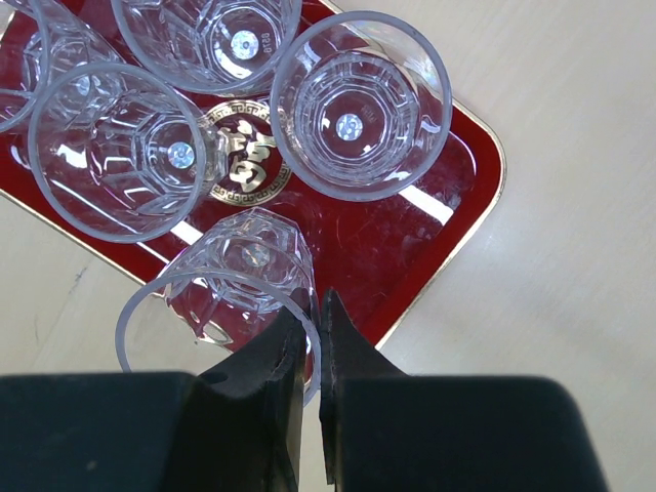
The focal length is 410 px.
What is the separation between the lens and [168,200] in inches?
7.90

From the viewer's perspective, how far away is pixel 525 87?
20.6 cm

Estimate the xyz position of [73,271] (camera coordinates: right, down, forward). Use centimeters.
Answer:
(-14.7, 1.3, 23.1)

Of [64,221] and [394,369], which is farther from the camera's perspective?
[64,221]

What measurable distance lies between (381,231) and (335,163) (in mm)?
45

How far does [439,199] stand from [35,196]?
21.2 cm

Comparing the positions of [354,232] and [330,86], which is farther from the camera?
[354,232]

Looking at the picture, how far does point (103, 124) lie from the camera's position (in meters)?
0.189

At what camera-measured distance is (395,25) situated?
0.439 ft

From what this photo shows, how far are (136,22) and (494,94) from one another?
0.167 metres

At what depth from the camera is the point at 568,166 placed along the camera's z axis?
21.5 centimetres

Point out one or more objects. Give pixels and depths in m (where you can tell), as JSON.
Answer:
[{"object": "held glass", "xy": [244, 269]}, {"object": "tray", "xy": [451, 220], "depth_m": 0.217}, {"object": "gold emblem", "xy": [246, 159], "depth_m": 0.214}]

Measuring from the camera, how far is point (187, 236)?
0.734 feet

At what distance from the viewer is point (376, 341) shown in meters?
0.221

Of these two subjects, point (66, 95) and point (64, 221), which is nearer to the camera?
point (66, 95)

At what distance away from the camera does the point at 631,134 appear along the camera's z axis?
0.211 metres

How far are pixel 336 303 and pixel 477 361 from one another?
0.497 feet

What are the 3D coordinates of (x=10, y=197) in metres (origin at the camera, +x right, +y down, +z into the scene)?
(-0.162, -0.026, 0.203)
